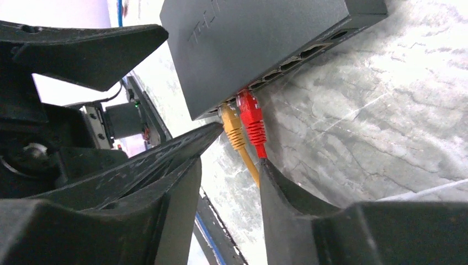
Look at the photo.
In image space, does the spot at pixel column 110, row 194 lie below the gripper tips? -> yes
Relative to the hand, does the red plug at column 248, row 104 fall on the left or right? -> right
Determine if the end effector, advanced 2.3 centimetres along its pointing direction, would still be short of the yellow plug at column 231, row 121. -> yes
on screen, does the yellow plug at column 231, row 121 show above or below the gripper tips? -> above
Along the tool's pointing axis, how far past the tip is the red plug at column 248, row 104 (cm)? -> 2.7 centimetres
